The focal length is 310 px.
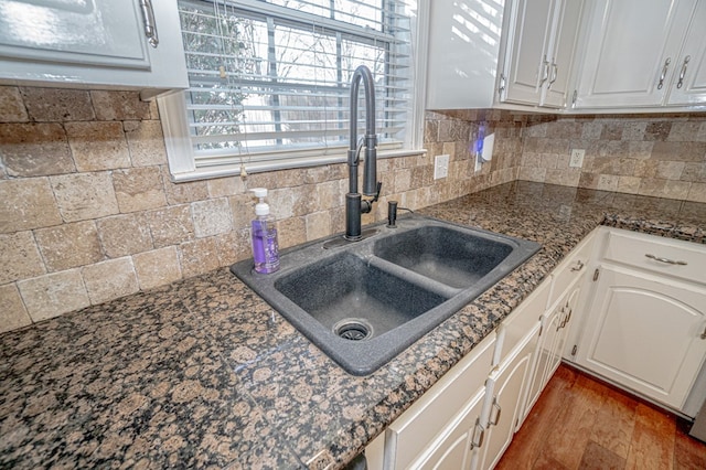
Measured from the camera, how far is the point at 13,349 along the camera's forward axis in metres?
0.58

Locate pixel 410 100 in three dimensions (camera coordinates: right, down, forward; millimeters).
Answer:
(248, -574, 1306)

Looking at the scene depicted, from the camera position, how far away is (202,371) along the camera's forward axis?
522 mm

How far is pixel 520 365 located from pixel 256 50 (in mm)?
1279

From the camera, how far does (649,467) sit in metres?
1.26

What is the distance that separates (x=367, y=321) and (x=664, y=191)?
1868mm

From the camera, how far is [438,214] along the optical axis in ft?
4.56

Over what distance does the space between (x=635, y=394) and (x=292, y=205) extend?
1956 mm

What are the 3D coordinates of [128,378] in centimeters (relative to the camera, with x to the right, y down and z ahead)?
(-37, 24, 51)

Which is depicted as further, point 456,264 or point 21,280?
point 456,264

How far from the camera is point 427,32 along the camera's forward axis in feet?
4.13

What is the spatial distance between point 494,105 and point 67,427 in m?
1.45

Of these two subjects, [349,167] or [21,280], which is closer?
[21,280]

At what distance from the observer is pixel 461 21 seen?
3.89 feet

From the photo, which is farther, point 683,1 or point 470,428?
point 683,1

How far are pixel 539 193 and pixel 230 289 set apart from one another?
1788mm

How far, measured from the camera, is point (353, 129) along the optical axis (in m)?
0.97

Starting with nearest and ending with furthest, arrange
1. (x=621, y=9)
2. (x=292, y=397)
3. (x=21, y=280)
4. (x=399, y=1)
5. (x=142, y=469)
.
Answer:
1. (x=142, y=469)
2. (x=292, y=397)
3. (x=21, y=280)
4. (x=399, y=1)
5. (x=621, y=9)

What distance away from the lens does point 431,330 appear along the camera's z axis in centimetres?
62

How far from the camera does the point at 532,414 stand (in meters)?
1.51

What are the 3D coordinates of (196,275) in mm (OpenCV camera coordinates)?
(-432, 111, 844)

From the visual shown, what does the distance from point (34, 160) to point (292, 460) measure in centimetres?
72

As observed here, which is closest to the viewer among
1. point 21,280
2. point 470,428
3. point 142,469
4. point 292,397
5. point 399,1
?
point 142,469
